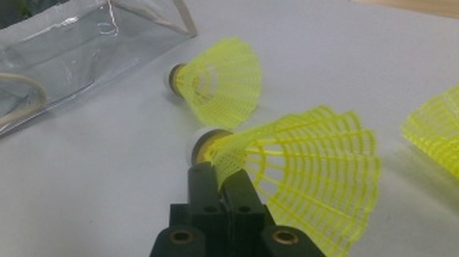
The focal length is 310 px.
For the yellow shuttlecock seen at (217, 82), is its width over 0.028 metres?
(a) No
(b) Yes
b
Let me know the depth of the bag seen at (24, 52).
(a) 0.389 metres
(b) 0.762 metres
a
